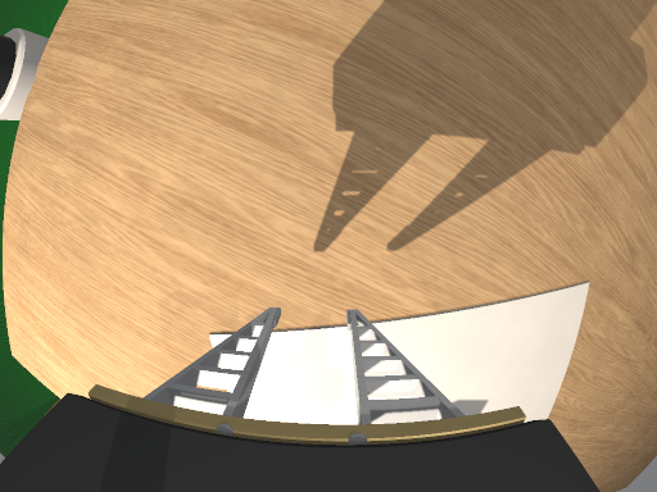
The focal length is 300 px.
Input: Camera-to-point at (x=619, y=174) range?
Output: 0.171m.
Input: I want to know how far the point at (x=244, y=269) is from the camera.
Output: 0.188m.
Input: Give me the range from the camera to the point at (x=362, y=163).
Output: 0.172m.
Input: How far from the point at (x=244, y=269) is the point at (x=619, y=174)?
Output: 0.321m.
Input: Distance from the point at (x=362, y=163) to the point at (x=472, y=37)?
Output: 0.120m.
